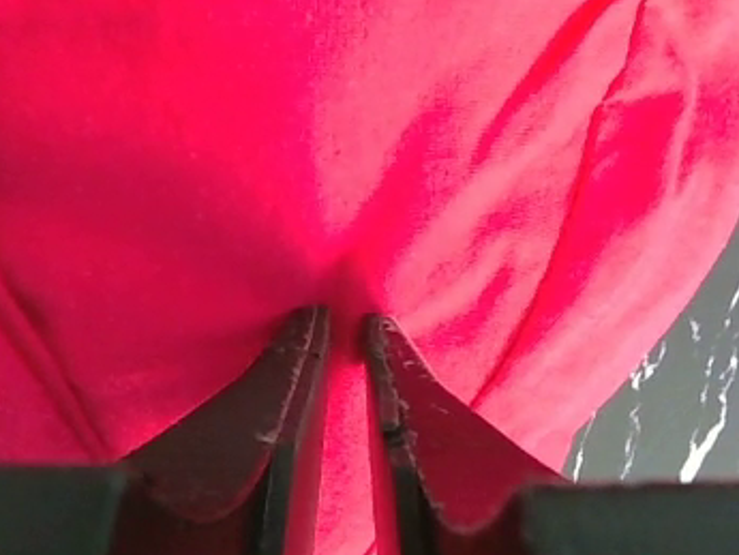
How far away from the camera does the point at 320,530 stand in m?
0.159

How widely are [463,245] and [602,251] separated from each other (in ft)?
0.116

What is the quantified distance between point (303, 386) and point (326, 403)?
33 mm

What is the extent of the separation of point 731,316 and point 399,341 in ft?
0.540

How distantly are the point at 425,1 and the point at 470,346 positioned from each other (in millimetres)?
69

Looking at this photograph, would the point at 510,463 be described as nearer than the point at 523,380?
Yes

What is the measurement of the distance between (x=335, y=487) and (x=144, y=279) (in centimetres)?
5.9

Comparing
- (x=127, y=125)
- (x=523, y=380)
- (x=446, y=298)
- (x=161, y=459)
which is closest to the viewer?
(x=161, y=459)

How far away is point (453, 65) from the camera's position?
13.2cm

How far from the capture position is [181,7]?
0.341ft

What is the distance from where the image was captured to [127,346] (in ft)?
0.400

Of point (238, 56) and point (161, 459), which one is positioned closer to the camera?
point (161, 459)

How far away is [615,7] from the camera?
0.144 m

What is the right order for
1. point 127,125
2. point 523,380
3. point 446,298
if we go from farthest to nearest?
point 523,380, point 446,298, point 127,125

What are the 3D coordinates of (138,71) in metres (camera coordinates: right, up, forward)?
(-0.030, 0.026, 0.105)

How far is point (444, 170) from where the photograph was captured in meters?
0.140

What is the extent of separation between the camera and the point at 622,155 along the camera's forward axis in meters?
0.163

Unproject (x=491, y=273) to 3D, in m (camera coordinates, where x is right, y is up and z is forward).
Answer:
(0.023, 0.001, 0.157)

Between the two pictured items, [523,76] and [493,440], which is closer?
[493,440]

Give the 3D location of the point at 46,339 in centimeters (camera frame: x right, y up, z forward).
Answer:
(-4.5, -0.9, 11.5)

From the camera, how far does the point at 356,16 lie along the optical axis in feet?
0.379

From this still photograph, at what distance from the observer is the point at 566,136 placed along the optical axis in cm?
15.5

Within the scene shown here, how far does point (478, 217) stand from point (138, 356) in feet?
0.208
